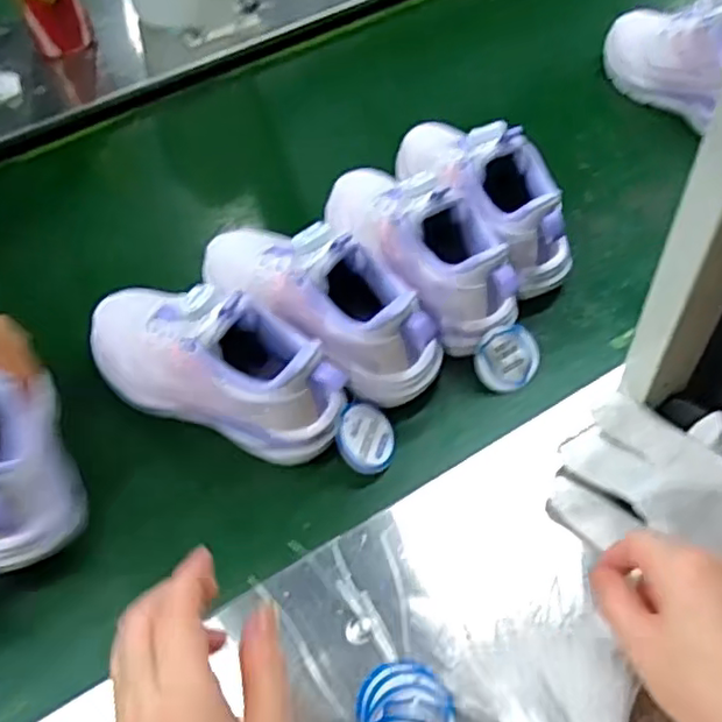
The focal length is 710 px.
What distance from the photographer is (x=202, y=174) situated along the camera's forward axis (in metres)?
0.710

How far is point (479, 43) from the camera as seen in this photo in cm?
75.7

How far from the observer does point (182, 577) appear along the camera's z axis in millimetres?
316

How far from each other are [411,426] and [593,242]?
0.228m

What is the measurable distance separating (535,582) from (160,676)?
243 millimetres

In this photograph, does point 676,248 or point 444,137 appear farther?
point 444,137

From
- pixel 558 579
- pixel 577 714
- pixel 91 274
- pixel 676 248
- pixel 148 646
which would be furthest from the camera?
pixel 91 274

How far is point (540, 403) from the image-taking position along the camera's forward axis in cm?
52.3

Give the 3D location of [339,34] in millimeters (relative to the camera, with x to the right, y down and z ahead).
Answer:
(-24, -364, 796)

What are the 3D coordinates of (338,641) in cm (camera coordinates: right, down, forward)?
(-1.3, 16.5, 42.1)

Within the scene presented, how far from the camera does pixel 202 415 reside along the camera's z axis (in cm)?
52.0

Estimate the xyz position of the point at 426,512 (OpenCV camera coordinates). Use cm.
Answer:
(4.3, 9.9, 46.5)

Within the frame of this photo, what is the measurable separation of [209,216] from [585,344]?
36.7 cm

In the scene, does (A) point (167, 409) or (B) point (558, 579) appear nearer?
(B) point (558, 579)

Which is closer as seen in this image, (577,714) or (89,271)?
(577,714)

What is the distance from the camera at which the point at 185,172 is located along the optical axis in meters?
0.710

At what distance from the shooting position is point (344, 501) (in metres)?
0.499

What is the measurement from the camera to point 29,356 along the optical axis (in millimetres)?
507

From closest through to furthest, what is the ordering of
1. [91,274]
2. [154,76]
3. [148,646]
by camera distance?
1. [148,646]
2. [91,274]
3. [154,76]

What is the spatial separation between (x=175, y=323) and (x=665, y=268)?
318mm

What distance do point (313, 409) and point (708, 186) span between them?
10.85 inches

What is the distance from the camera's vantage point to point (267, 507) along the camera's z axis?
19.88 inches

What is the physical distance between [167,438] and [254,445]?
0.251 ft
